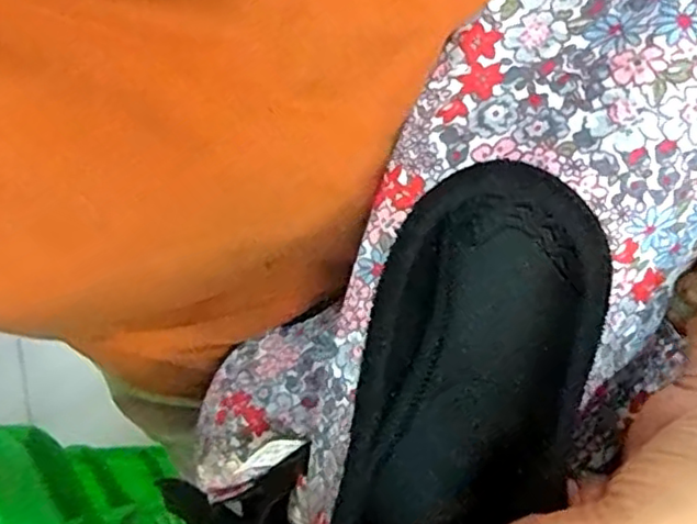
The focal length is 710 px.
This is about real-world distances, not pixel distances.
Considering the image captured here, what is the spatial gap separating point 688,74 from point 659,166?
0.027 meters

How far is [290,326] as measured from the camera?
1.062ft

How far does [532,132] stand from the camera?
20.0 cm

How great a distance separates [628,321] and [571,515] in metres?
0.061

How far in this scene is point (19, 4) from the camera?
180 mm

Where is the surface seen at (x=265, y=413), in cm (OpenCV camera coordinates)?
(-3.3, 6.4, 31.4)

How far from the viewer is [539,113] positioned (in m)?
0.199

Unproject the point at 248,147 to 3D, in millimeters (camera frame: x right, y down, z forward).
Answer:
(-28, -34, 214)

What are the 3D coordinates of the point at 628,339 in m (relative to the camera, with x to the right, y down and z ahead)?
(0.090, 0.025, 0.216)

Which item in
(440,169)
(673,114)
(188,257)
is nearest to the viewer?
(673,114)

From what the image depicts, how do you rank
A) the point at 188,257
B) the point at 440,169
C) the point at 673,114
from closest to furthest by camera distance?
the point at 673,114, the point at 440,169, the point at 188,257

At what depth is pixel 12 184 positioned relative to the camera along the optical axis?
216mm

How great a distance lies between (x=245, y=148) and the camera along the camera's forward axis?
21.4 cm

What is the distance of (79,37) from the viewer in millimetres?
188

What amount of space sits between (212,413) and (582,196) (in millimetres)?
210

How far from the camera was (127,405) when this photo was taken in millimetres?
466

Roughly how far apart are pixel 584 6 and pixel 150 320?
185 millimetres

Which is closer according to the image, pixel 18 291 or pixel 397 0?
pixel 397 0

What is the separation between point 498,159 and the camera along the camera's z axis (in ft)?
0.669

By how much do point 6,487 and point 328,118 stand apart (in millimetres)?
244

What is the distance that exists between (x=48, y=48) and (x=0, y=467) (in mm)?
231

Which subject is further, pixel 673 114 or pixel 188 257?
pixel 188 257

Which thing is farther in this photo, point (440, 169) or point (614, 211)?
point (440, 169)
